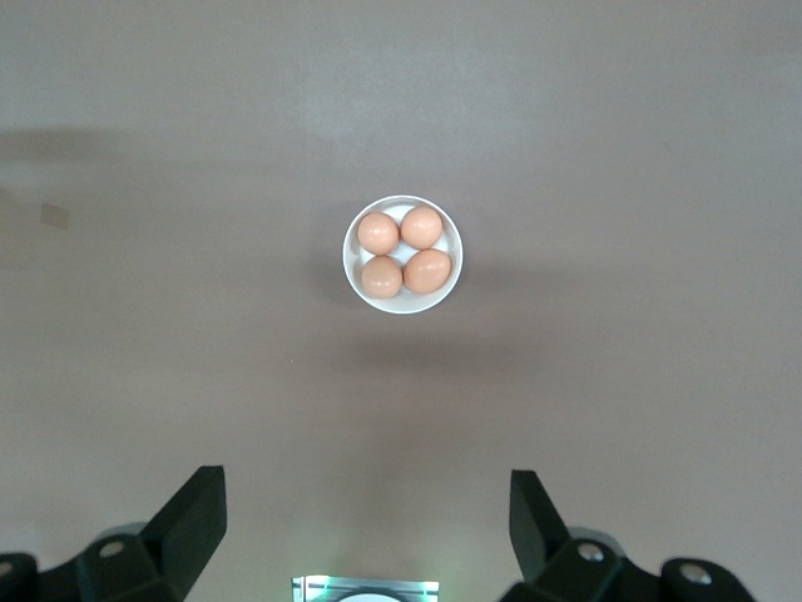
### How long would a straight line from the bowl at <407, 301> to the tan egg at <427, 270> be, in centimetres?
Roughly 4.1 centimetres in a straight line.

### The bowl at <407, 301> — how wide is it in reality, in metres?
Best guess: 0.120 metres.

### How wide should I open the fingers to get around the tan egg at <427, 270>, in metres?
Best guess: 0.051 metres.

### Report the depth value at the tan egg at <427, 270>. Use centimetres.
It's roughly 49.0 centimetres from the lens.

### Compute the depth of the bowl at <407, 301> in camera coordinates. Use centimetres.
50.6 centimetres or so.

